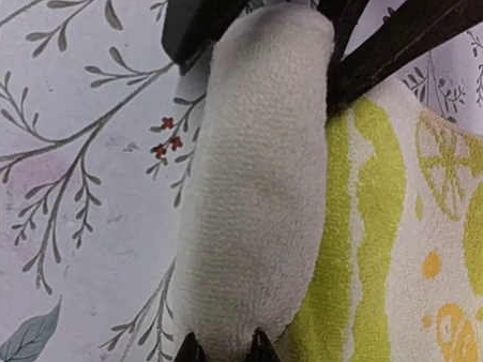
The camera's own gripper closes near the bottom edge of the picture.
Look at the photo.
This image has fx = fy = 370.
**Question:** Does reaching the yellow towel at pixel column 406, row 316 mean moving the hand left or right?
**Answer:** Right.

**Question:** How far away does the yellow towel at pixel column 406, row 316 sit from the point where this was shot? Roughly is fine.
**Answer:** Approximately 11cm.

